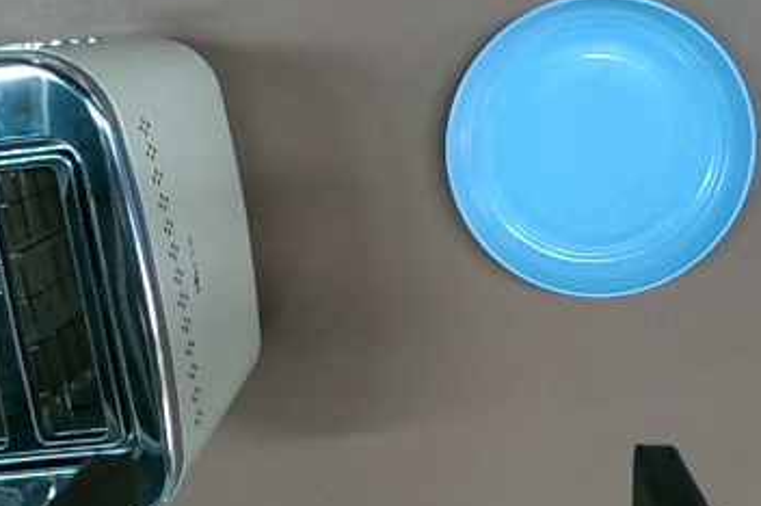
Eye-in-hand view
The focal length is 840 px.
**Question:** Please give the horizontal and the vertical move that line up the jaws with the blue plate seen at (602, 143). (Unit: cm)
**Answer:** Right: 11.4 cm, up: 3.0 cm

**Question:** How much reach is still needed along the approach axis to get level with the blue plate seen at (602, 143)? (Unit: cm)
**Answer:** 39.4 cm

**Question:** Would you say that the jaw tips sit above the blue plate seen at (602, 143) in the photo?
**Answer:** No

